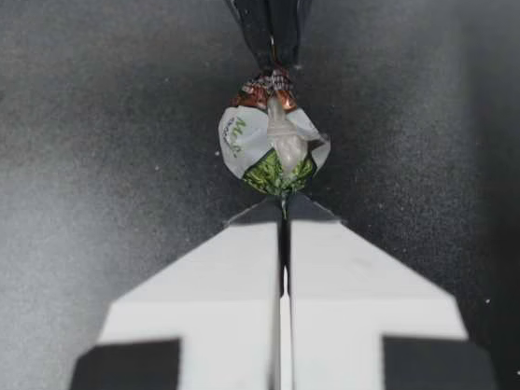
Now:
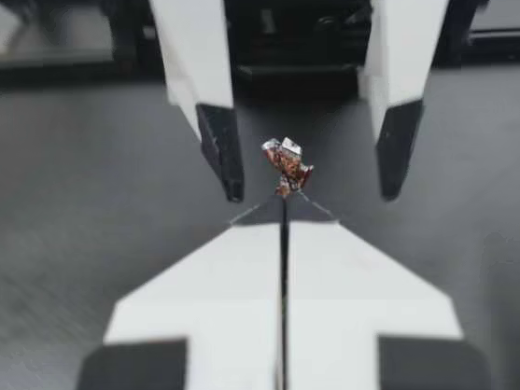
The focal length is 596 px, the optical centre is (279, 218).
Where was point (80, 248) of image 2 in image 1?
[32, 58]
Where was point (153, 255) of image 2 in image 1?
[112, 62]
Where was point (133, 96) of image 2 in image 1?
out of view
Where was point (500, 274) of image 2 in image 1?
[478, 66]
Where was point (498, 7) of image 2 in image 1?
out of view
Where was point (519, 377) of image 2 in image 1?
[487, 174]
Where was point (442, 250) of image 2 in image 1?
[419, 41]
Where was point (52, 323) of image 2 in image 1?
[19, 144]
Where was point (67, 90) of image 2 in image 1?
out of view
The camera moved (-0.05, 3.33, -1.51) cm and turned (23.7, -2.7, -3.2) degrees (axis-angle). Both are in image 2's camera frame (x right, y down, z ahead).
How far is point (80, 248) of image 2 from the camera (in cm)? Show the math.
In image 1: (32, 58)
Lens distortion: small
Corrected for the turn = (32, 58) rotated by (-23.7, 2.7, 3.2) degrees = (73, 297)
Disparity in y = 297 - 248 = 49 px
Pixels from centre = 297 - 218 = 79 px
Depth = (focal length * move down - pixels from centre * move ahead) / disparity = (596 * 3.33 - 79 * (-1.51)) / 49 = (1984.68 - (-119.29)) / 49 = 2103.97 / 49 = 42.9 cm
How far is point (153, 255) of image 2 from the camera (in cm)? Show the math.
In image 1: (112, 62)
Lens distortion: small
Corrected for the turn = (112, 62) rotated by (-23.7, 2.7, 3.2) degrees = (148, 305)
Disparity in y = 305 - 255 = 50 px
Pixels from centre = 305 - 218 = 87 px
Depth = (focal length * move down - pixels from centre * move ahead) / disparity = (596 * 3.33 - 87 * (-1.51)) / 50 = (1984.68 - (-131.37)) / 50 = 2116.05 / 50 = 42.3 cm
